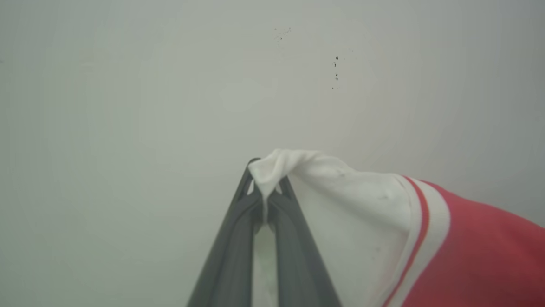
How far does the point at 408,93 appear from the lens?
0.362 metres

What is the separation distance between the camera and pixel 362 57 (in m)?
0.361

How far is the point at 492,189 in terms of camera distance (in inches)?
15.61

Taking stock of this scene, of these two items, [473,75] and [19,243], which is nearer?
[473,75]

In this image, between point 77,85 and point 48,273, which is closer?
point 77,85

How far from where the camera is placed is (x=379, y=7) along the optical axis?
1.224 ft

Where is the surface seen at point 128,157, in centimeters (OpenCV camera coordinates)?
(-24.6, 0.7, 38.2)

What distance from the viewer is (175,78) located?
358 mm

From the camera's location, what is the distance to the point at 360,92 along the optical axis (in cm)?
36.2

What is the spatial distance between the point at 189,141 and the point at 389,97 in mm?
333

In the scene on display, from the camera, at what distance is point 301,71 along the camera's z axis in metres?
0.360

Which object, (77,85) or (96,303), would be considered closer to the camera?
(77,85)

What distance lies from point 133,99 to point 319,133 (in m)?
0.308

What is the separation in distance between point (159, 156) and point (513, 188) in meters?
0.634

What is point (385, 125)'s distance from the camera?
372mm

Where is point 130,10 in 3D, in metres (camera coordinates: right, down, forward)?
(-0.222, -0.224, 0.339)

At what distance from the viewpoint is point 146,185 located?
0.393 meters

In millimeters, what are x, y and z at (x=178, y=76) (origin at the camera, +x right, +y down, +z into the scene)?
(-150, -123, 358)

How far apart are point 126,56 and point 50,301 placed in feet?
1.570

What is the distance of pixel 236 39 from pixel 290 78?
0.357 feet

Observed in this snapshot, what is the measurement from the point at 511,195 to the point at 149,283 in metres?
0.702
